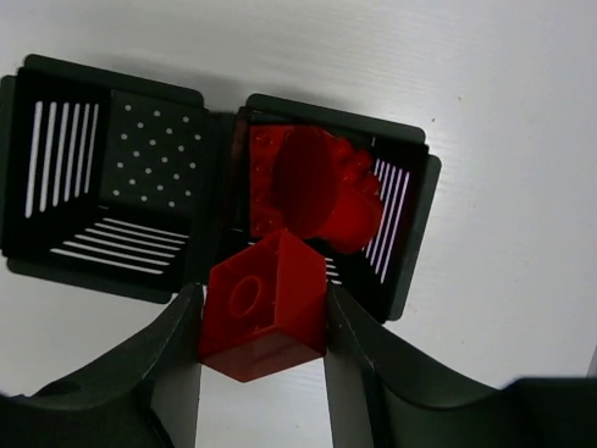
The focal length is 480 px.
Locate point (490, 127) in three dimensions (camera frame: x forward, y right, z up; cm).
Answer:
(29.0, 11.3, 5.7)

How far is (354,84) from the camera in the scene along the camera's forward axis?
0.280 m

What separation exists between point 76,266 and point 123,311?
0.118 metres

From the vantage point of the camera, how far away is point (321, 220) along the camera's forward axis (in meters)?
0.224

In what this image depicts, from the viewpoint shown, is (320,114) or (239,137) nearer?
(320,114)

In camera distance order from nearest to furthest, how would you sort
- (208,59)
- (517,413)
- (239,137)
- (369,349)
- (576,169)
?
(517,413)
(369,349)
(239,137)
(208,59)
(576,169)

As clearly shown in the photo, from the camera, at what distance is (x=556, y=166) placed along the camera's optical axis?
11.69 inches

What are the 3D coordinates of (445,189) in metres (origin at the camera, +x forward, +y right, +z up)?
(0.297, 0.089, 0.021)

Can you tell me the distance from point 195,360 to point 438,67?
0.232m

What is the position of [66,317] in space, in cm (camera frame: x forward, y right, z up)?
(30.4, -15.1, -6.1)

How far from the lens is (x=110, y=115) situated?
10.93 inches

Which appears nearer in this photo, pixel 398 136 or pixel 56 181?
pixel 398 136

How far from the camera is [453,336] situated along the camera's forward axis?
31.9 cm

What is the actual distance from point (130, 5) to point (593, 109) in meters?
0.276

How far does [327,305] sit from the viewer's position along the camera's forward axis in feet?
0.411

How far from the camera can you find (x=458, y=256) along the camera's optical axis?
0.307 meters

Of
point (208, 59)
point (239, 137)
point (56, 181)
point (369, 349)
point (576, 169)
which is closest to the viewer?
point (369, 349)

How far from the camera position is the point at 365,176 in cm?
23.9

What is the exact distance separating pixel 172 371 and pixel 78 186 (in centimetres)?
20.0

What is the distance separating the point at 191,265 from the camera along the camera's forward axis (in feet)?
0.625

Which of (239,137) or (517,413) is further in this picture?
(239,137)

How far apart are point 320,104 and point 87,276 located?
16.2cm

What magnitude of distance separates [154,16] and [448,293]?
245mm
